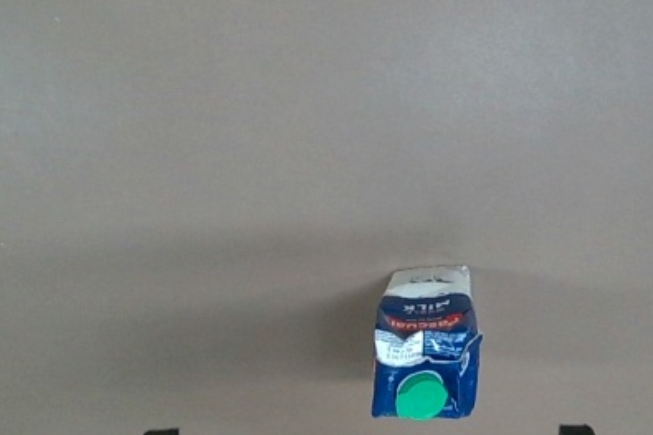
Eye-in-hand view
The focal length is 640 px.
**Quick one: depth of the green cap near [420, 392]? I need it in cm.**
41.7 cm.

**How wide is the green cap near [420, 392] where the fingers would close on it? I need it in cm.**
3.3 cm.

